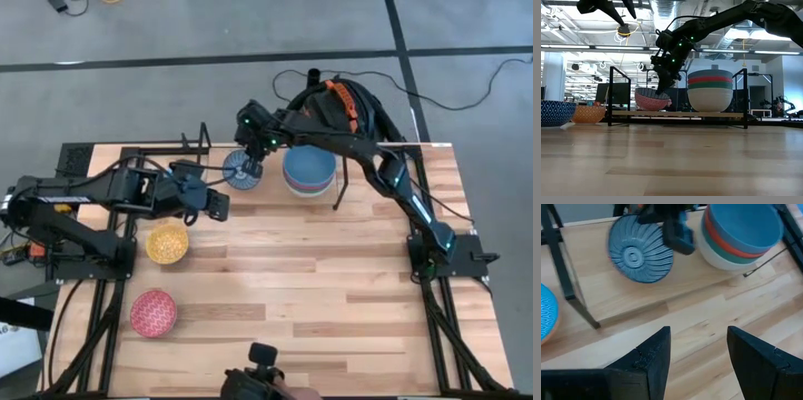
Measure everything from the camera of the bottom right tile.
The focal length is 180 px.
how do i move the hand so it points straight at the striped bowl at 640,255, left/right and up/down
Jog 9.6 centimetres left and 2.6 centimetres up.
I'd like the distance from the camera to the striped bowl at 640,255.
I'd estimate 34.3 centimetres.
